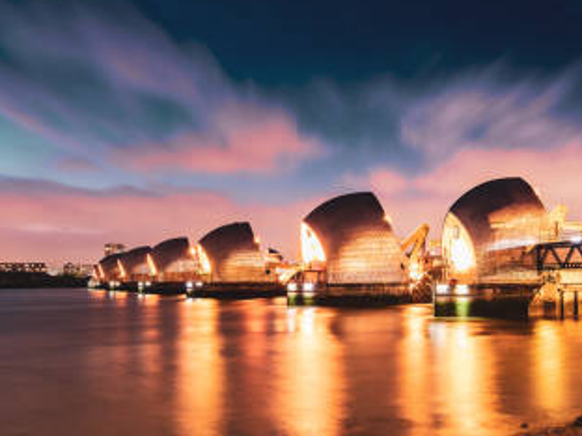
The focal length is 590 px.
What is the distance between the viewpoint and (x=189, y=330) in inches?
1531

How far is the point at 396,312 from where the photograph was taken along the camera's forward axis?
175ft

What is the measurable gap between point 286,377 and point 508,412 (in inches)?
321

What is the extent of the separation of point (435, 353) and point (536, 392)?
8977 millimetres

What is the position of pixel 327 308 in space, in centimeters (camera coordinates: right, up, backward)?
(394, -966, -6180)

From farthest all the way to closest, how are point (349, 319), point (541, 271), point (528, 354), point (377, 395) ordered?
point (541, 271) > point (349, 319) > point (528, 354) > point (377, 395)

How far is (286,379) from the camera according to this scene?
19.1 m

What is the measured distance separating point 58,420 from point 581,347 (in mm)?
21693

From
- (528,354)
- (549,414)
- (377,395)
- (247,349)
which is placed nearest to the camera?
(549,414)

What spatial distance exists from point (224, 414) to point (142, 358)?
484 inches

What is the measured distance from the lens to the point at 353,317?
47.3 metres

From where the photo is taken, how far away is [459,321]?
41.5 metres

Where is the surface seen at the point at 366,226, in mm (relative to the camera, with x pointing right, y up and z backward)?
(8601, -1079, -65877)

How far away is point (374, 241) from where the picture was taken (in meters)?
65.5

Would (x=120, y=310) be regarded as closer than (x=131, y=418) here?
No

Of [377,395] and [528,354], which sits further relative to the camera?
[528,354]

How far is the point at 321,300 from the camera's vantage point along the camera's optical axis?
64.8 m

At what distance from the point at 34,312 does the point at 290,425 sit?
58.0m

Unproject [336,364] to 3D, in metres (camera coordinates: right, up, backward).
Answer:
(1.77, -5.60, -22.16)

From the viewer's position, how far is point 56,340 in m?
34.9

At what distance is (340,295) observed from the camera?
64.0m

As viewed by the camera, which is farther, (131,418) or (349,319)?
(349,319)

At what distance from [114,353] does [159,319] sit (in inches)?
880
